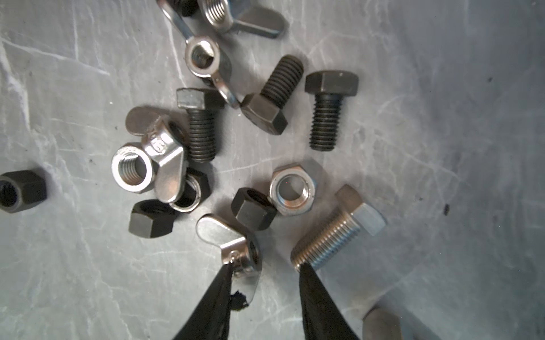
Hey, the gripper's getting a bit close to the nuts located at (308,179) — which way should it scoot sideways to back off? Answer: left
where is the screws located at (324,108) relative to the nuts located at (308,179) in camera left/right, up/down, forward/back terms? Report lengths in cm. Answer: 0.6 centimeters right, then 3.1 centimeters up, then 0.6 centimeters back
